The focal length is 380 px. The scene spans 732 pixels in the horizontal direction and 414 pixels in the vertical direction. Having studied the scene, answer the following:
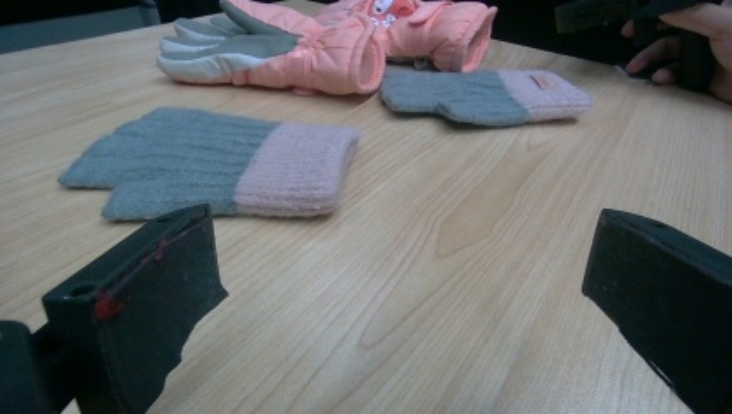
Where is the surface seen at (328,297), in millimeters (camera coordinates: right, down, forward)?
(-15, 37, 155)

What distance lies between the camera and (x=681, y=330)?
6.6 centimetres

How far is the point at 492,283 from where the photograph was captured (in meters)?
0.164

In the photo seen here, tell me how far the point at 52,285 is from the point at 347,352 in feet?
0.414

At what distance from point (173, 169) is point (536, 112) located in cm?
24.8

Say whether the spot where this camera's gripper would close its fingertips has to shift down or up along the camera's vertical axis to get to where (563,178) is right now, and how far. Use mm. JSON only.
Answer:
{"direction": "up", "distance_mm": 25}

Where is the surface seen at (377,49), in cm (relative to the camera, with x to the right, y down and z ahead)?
(0.9, -12.9, 30.4)

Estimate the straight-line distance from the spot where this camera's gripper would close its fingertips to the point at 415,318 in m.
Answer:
0.052

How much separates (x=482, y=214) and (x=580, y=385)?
92mm

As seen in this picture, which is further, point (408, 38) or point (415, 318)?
point (408, 38)

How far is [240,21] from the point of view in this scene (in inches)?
13.16

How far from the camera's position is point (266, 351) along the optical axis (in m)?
0.136

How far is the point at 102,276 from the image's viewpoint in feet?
0.195

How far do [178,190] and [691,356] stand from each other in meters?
0.203

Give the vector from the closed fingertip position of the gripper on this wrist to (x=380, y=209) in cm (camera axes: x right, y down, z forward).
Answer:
(-0.2, -0.6, 8.7)

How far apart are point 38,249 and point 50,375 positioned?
158mm

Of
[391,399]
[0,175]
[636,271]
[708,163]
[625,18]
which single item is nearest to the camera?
[636,271]

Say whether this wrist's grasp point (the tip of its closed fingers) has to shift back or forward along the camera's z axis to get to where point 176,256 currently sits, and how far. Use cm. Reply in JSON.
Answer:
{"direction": "back", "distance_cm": 3.8}

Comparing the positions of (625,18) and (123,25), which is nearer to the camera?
(625,18)

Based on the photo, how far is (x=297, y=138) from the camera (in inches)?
8.96

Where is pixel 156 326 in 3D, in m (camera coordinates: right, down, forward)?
(-0.039, 0.022, 0.069)

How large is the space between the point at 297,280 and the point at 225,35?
0.278m

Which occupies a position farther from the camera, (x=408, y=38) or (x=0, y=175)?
(x=408, y=38)

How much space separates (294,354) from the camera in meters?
0.135

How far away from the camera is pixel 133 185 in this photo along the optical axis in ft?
0.645

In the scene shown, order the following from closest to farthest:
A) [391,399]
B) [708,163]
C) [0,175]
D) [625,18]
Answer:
1. [391,399]
2. [0,175]
3. [708,163]
4. [625,18]

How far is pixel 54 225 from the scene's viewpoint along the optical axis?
183 mm
